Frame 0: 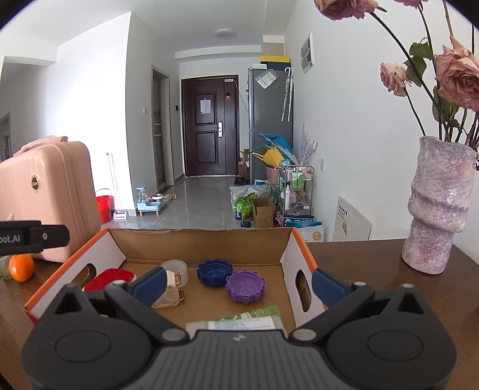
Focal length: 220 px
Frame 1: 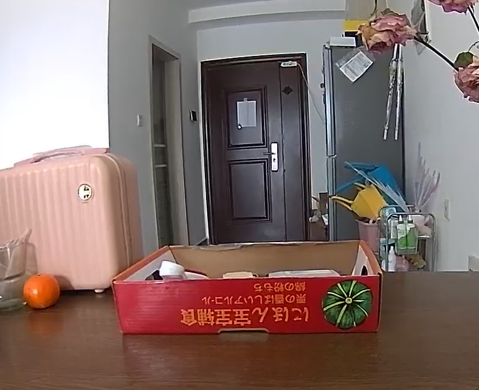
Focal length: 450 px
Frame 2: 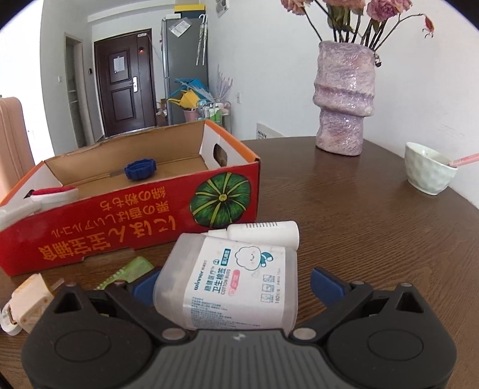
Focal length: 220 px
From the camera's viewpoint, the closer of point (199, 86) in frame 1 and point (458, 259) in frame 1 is point (458, 259) in frame 1.
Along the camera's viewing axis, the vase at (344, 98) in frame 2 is 0.349 m out.
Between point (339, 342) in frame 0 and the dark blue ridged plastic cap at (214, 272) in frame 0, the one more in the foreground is point (339, 342) in frame 0.
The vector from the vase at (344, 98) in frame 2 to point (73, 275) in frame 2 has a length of 0.496 m.
